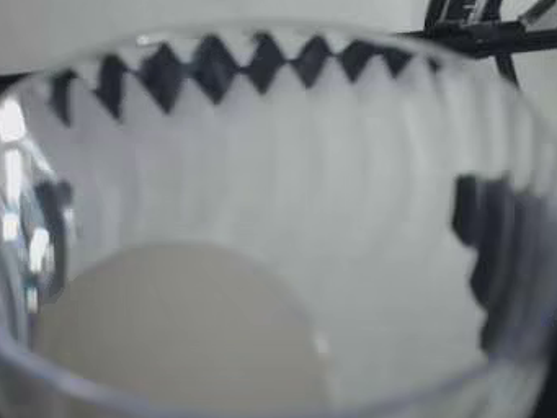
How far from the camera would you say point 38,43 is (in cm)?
84.5

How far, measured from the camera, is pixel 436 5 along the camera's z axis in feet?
2.86

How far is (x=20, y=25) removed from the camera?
0.84 m

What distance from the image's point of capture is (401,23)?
88.3cm

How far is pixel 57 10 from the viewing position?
2.761ft

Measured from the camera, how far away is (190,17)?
2.800 ft
